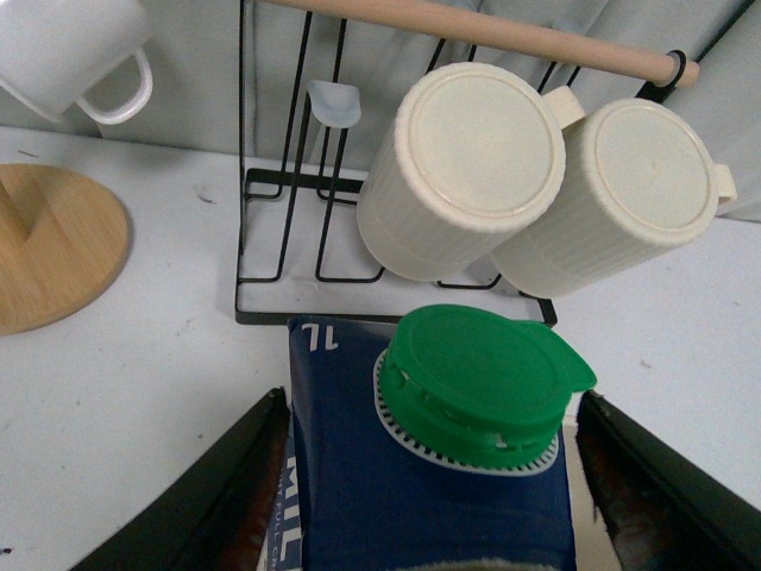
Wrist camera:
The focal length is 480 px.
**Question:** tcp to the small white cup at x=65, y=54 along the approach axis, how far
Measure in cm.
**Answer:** Around 14.6 cm.

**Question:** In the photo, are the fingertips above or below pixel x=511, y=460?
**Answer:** Above.

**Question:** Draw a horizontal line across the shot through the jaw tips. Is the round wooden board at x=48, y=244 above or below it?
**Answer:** Above.

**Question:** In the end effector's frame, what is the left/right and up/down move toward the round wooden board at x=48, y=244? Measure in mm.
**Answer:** Left by 203 mm / down by 44 mm.

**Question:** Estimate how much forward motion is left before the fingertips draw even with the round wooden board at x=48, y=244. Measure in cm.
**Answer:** Around 17.5 cm.

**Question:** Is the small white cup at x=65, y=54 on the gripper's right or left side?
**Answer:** Left.

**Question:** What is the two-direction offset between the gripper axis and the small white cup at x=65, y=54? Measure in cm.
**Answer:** Left by 14.2 cm / up by 5.7 cm.

